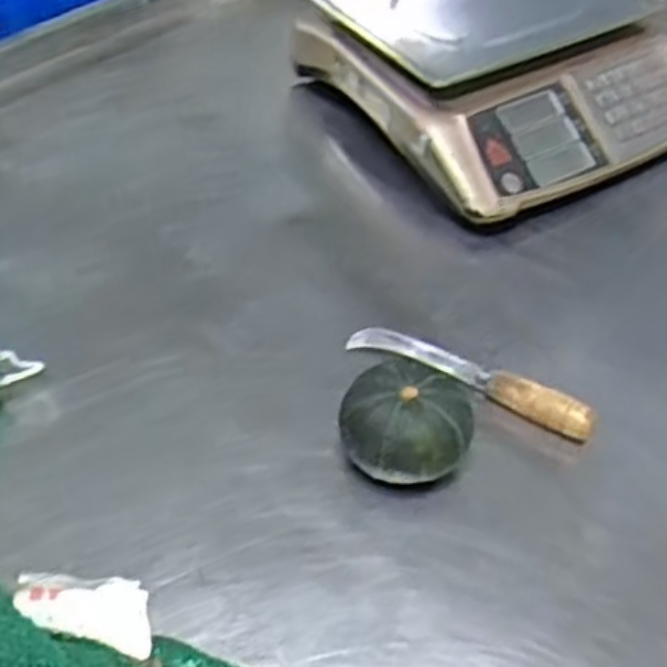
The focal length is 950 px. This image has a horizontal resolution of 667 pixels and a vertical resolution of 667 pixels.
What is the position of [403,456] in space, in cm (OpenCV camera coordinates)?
(4.8, 8.4, 65.2)

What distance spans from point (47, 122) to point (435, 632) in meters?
0.65

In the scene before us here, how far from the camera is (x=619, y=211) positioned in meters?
0.89

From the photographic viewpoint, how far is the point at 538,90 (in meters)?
0.92

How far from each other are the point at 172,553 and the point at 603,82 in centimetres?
61.3

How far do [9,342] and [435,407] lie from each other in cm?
35.5

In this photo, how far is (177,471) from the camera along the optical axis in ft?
2.30

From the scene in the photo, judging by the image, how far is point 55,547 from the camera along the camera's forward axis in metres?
0.66

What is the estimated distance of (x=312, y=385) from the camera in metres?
0.77

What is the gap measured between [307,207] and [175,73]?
0.825 ft

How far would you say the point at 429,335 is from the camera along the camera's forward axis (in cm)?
80.3

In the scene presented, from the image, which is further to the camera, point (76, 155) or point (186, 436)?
point (76, 155)

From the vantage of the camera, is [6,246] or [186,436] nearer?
[186,436]

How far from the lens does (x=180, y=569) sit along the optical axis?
0.65m

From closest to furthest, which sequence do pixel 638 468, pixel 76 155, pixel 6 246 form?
pixel 638 468
pixel 6 246
pixel 76 155

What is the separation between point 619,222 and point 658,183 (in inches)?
3.05

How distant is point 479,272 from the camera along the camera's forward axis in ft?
2.78

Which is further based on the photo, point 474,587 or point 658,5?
point 658,5

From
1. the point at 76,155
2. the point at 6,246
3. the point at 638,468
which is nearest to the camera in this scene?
the point at 638,468

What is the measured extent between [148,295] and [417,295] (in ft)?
0.76

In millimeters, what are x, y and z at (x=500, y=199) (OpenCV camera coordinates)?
(153, -123, 869)

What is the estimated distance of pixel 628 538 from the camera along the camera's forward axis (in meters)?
0.67

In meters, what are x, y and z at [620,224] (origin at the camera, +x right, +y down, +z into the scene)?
(0.268, -0.102, 0.883)
